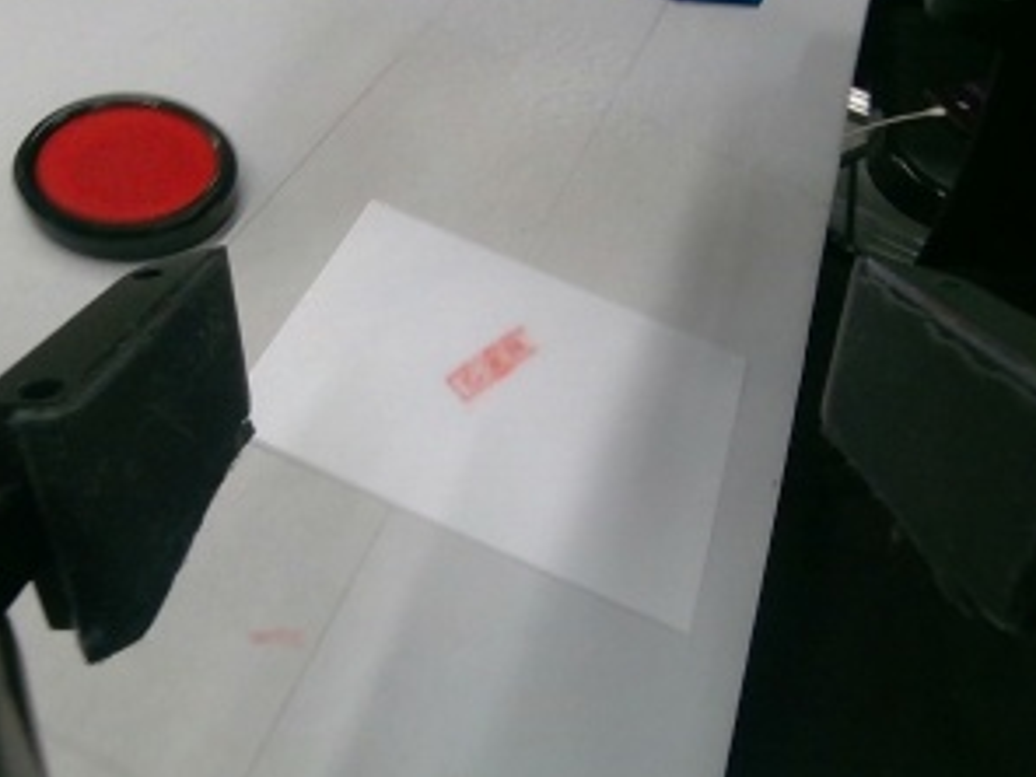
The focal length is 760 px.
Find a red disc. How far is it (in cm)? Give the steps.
Pixel: (127, 159)
Opposite edges: (36, 166), (218, 166)
Apparent span = 218 - 36 = 182 px
Physical span ≈ 5.6 cm
Depth = focal length × physical span / apparent span = 760 × 5.6 / 182 = 23.4 cm
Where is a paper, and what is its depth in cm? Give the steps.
Pixel: (463, 386)
Opposite edges: (296, 316), (715, 495)
Apparent span = √((715 - 296)² + (495 - 316)²) = 456 px
Physical span ≈ 14.5 cm
Depth = focal length × physical span / apparent span = 760 × 14.5 / 456 = 24.2 cm
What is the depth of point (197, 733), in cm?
17.4
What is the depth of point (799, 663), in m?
0.22
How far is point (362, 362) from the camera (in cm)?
23.9
